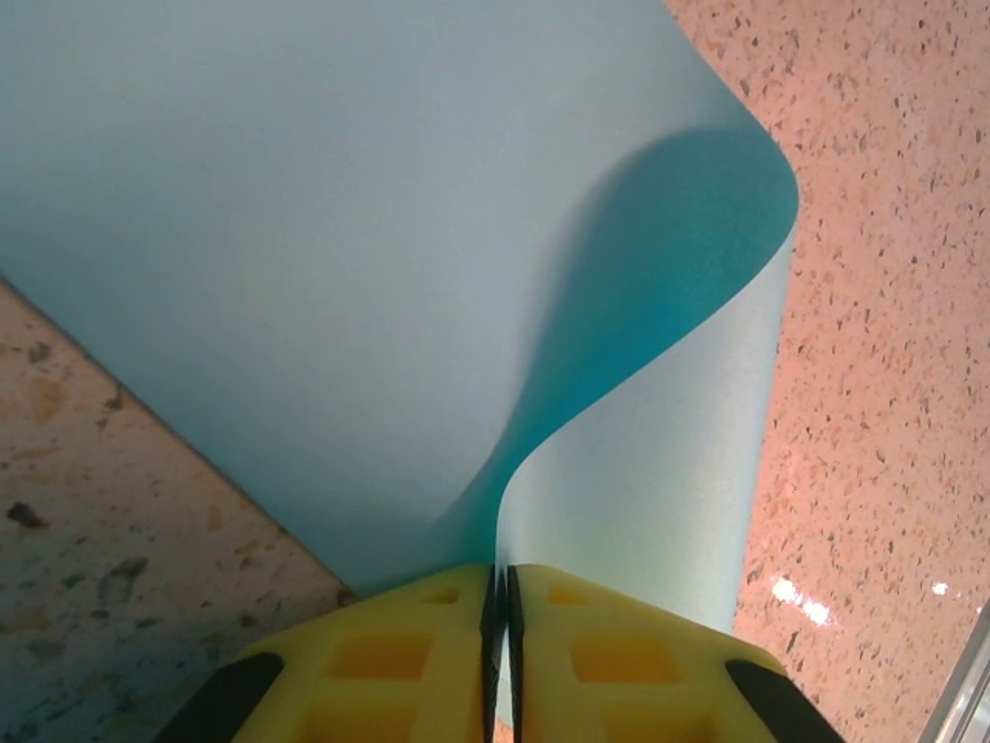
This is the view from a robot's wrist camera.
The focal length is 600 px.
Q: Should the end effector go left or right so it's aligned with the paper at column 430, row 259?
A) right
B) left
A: B) left
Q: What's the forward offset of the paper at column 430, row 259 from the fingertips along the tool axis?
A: 1.2 cm
